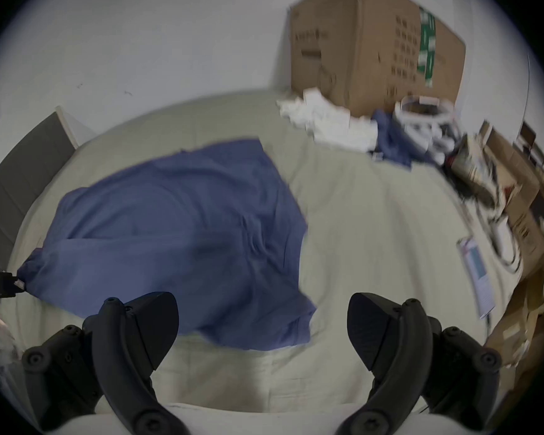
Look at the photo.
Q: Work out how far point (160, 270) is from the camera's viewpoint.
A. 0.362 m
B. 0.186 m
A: B
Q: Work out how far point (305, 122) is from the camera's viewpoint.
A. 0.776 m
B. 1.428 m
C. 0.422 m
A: C
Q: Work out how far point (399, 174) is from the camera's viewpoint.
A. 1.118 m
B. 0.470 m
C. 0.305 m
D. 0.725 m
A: C
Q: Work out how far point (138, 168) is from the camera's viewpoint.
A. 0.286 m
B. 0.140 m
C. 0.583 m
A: A
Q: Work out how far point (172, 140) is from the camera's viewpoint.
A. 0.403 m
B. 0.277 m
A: A
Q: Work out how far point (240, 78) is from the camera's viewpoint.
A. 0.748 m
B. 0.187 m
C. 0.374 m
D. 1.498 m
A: A
